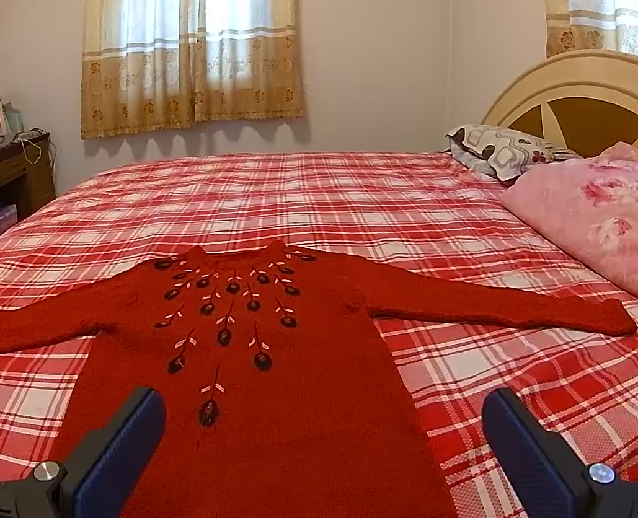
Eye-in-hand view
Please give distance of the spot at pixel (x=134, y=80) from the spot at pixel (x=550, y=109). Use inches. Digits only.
91.1
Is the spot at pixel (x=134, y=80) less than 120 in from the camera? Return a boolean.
True
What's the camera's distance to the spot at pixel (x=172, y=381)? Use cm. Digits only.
36.6
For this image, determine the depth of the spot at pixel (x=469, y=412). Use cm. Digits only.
31.0
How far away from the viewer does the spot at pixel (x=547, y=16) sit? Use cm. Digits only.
111.4
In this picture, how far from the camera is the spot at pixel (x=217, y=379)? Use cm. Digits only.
37.2
